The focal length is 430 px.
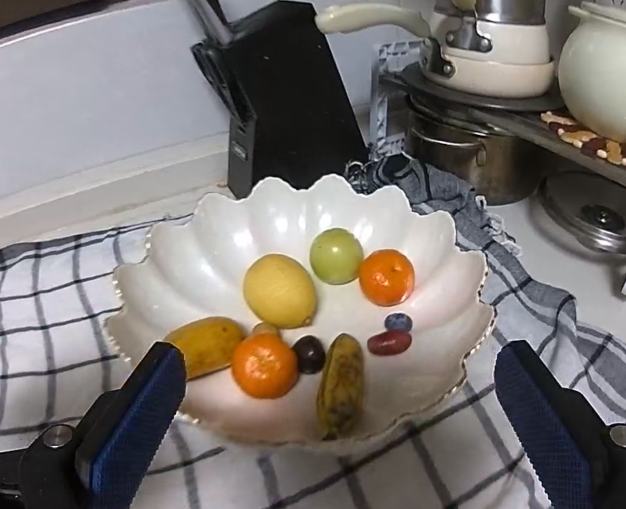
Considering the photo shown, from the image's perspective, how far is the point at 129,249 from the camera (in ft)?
1.50

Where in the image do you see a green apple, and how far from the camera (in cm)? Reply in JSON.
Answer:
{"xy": [335, 255], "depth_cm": 37.6}

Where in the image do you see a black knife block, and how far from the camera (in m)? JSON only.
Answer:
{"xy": [288, 114], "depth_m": 0.449}

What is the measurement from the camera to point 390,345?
1.063 ft

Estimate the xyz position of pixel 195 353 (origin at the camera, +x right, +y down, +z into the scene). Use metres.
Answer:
(-0.081, 0.069, 0.286)

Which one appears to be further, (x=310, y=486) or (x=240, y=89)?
(x=240, y=89)

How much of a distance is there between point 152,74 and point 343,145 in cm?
25.3

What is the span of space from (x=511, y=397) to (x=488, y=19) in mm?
444

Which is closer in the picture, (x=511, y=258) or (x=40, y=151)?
(x=511, y=258)

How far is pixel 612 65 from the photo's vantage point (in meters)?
0.30

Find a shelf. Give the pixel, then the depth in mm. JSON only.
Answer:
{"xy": [539, 129], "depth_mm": 381}

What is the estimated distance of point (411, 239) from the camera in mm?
387

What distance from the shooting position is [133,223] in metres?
0.50

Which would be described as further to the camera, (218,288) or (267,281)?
(218,288)

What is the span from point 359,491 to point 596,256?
37.0 centimetres

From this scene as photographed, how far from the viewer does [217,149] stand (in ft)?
1.83

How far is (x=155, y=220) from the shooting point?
487mm

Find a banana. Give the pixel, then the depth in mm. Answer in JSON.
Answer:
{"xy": [341, 385], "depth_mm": 271}

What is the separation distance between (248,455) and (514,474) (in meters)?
0.18

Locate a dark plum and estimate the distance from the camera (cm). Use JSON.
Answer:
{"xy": [309, 354], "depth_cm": 30.7}

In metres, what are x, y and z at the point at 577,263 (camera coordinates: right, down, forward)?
(0.289, 0.014, 0.412)

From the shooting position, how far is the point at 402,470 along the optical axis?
25.7 cm

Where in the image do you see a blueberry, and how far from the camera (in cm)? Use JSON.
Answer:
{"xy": [398, 322], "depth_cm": 33.6}
